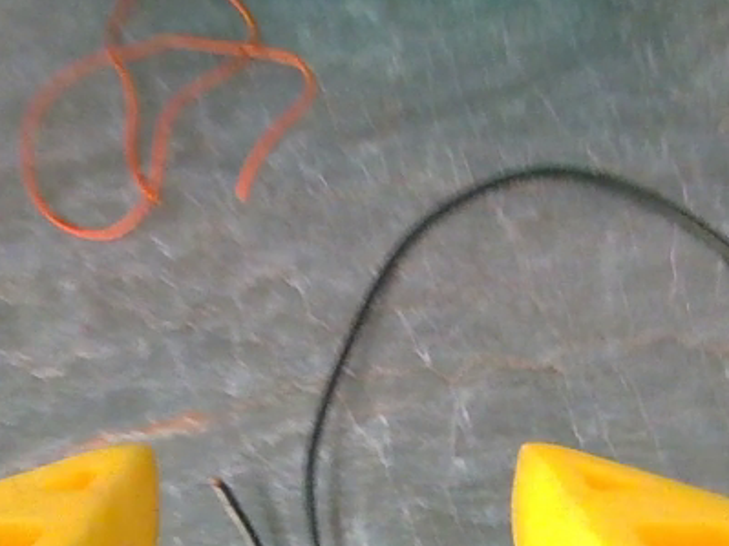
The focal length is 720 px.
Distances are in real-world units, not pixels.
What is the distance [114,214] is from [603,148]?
169 mm

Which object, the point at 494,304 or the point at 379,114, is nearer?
the point at 494,304

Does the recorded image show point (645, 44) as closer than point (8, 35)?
Yes

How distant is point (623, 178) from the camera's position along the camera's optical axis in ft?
0.708

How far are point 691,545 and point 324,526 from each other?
0.513 feet

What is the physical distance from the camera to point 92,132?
264mm

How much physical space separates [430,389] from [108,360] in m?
0.110

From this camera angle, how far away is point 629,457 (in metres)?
0.202

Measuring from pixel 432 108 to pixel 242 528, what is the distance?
0.476 ft

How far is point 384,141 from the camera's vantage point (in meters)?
0.236

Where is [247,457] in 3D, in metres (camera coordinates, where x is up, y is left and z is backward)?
(-0.057, 0.037, -0.227)

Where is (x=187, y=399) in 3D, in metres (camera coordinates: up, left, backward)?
(-0.041, 0.058, -0.235)

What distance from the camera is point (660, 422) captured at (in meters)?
0.202

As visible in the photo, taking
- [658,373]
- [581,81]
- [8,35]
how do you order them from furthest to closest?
[8,35], [581,81], [658,373]

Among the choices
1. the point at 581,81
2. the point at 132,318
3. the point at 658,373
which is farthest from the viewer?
the point at 132,318

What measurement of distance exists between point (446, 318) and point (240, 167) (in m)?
0.089

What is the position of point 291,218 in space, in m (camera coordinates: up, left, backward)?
(0.019, 0.025, -0.238)

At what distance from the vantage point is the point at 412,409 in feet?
0.714

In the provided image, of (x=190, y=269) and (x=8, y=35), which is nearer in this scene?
(x=190, y=269)

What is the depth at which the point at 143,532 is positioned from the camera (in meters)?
0.090

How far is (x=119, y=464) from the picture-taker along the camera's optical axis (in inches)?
3.30

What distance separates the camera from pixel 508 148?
8.89 inches

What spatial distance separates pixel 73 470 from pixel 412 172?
166mm
